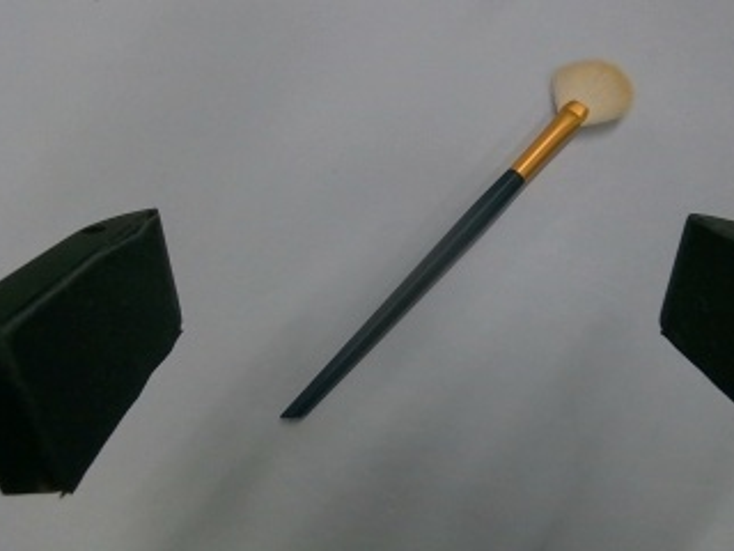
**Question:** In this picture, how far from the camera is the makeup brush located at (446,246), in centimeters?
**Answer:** It's about 16.3 centimeters away.

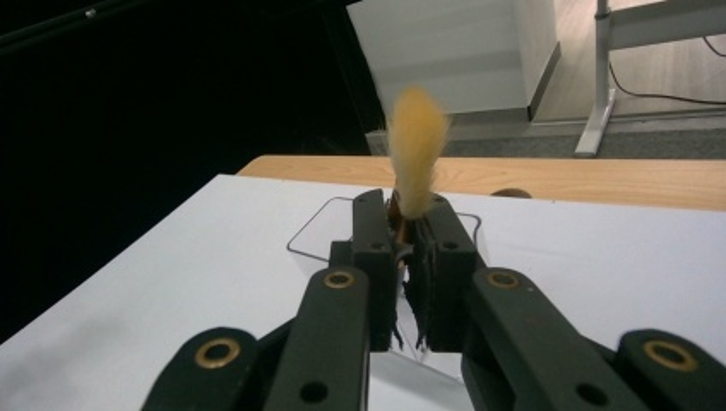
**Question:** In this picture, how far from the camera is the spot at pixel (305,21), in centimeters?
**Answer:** It's about 135.6 centimeters away.

